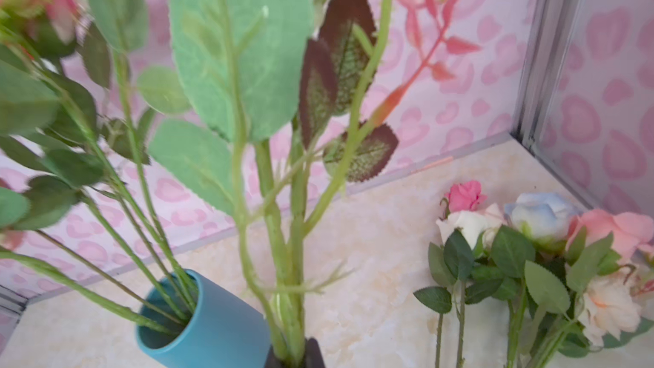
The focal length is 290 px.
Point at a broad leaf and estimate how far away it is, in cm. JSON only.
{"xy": [434, 296], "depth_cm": 34.3}
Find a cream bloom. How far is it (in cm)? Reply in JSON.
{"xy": [609, 314], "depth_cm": 26.6}
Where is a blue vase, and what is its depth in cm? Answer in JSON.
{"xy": [218, 353], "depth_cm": 25.8}
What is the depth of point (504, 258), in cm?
34.2
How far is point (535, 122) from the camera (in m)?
0.48
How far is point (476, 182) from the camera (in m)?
0.41
